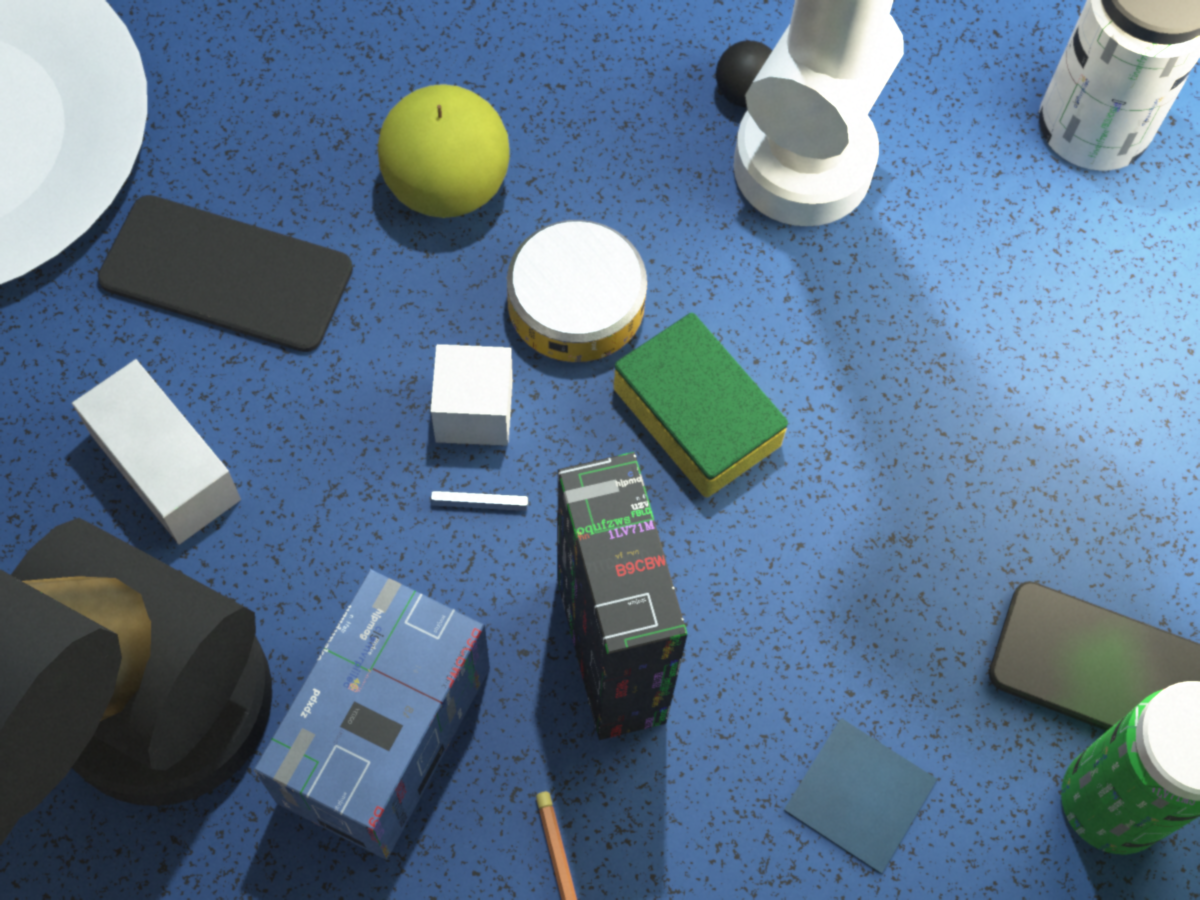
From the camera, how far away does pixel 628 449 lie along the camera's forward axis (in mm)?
1024

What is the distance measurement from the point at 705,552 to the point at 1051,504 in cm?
21.0

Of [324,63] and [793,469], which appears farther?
[324,63]

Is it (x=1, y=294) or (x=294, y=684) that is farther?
(x=1, y=294)

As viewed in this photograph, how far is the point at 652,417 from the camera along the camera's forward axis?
1006mm

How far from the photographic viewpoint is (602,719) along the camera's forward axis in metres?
0.911

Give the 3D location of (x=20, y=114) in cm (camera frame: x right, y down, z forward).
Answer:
(-37.5, -21.7, 110.5)

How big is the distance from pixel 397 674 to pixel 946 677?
0.316 meters

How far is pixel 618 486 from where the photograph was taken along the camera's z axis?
2.741 feet

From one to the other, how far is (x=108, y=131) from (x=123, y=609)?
0.413 m

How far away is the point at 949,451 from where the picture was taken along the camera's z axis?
102.9cm

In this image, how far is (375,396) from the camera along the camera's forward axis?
1034 mm

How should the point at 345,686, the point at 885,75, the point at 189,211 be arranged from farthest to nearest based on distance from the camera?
the point at 189,211 > the point at 885,75 > the point at 345,686

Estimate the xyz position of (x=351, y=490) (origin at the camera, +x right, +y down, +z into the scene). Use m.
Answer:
(-0.147, 0.024, 1.009)

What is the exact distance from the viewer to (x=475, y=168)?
1031 mm

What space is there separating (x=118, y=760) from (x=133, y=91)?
44.0 centimetres

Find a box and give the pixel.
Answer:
(376,714)

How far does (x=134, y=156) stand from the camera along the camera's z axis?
107.2cm
